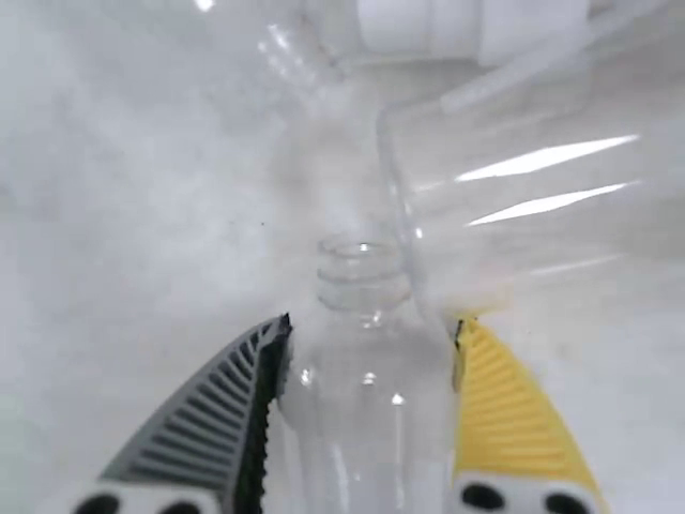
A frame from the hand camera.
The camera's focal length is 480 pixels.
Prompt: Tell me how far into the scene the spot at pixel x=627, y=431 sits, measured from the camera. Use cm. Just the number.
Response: 12.9

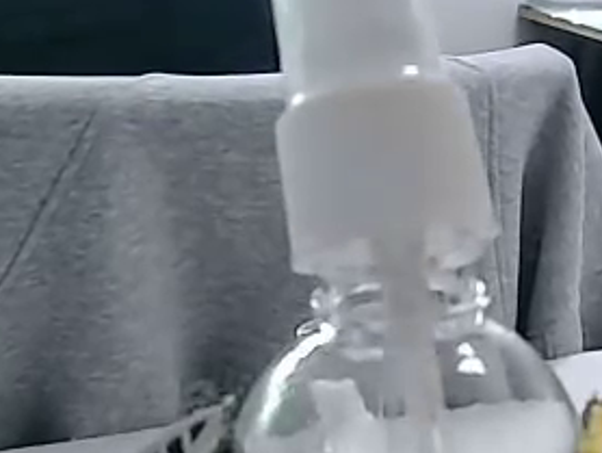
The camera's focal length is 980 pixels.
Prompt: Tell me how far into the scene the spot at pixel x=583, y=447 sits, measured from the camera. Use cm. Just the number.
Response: 11.6

